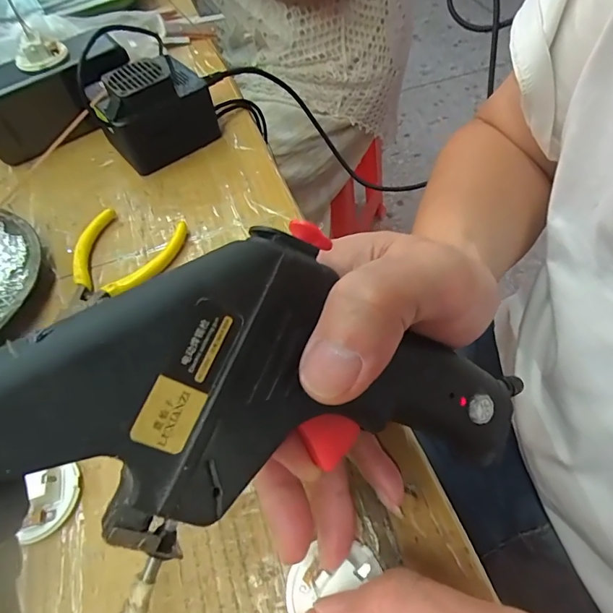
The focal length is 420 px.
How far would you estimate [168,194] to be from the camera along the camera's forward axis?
0.315 m

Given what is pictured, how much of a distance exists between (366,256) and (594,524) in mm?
239

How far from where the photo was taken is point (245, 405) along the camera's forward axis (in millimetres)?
119

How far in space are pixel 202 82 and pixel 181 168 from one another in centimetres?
6.4

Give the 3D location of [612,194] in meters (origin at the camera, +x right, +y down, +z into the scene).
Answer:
(0.165, -0.060, 0.228)

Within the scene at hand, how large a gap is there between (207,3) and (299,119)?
246 mm

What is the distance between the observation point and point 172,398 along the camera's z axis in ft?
0.361

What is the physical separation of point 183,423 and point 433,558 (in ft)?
0.419

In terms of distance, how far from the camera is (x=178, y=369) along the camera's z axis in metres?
0.111

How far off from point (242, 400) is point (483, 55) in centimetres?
228.9

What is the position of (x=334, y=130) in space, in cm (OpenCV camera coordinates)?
(4.9, -30.9, 74.1)

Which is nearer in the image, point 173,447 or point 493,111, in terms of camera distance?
point 173,447

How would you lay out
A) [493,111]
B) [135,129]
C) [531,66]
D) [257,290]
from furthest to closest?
1. [493,111]
2. [135,129]
3. [531,66]
4. [257,290]

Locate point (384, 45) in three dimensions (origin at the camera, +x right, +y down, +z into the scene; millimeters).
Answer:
(136, -453, 733)

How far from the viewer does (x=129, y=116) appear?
295 millimetres

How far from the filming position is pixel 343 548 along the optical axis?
0.536 feet

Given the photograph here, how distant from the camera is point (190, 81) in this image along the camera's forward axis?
312 millimetres

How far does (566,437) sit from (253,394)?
237 mm

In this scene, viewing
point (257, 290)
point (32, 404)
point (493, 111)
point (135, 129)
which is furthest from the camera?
point (493, 111)

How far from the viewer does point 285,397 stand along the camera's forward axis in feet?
0.411

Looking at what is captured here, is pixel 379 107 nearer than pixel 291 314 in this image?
No

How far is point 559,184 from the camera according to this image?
0.273 meters
